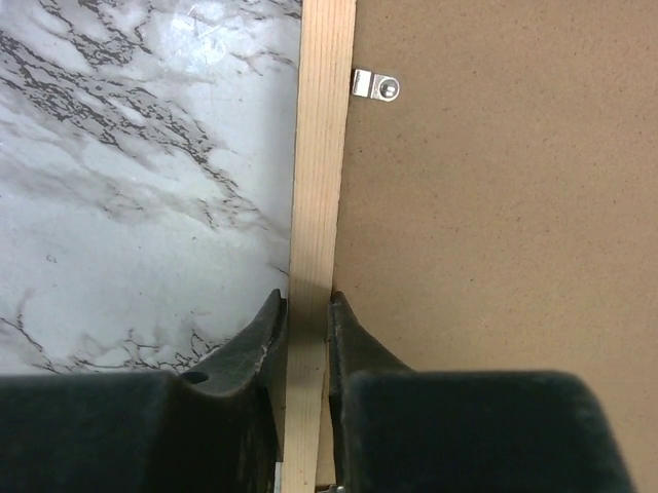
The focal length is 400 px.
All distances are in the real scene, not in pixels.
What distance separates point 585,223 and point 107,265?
18.6 centimetres

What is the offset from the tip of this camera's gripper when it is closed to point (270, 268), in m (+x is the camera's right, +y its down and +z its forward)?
(-0.018, -0.012, 0.007)

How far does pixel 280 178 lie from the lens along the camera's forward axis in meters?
0.144

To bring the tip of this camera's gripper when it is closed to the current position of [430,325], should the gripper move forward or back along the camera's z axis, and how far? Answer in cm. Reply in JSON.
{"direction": "forward", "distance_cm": 2.0}

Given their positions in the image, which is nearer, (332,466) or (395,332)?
(395,332)

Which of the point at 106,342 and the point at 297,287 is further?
the point at 106,342

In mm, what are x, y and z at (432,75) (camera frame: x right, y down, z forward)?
(34, -58, 134)

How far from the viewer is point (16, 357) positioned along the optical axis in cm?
16.0

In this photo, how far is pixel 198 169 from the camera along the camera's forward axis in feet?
0.463

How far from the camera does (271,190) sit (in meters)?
0.146

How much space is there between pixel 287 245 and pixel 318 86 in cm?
5.9

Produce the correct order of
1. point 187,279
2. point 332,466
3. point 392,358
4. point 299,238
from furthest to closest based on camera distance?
point 332,466, point 187,279, point 299,238, point 392,358

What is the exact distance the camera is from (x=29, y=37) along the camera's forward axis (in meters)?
0.123

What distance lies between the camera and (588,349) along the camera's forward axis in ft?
0.596

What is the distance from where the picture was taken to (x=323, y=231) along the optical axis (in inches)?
5.24

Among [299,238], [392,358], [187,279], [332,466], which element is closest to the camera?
[392,358]

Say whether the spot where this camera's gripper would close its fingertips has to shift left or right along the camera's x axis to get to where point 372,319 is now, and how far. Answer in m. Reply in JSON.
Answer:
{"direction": "right", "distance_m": 0.022}

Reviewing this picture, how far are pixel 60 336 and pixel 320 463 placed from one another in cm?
12.5

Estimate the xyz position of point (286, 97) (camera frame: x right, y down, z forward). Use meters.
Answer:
(-0.015, -0.051, 0.135)

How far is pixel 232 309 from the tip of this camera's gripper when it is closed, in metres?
0.036

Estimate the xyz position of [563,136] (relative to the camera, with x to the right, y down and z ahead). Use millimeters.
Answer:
(85, -42, 146)

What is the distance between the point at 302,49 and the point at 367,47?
0.078 feet

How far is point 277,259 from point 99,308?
7.2cm

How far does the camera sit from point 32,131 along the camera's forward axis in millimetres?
132

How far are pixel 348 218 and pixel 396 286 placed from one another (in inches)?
1.38

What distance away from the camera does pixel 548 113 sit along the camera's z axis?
0.143 m

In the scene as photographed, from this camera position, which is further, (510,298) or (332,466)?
(332,466)
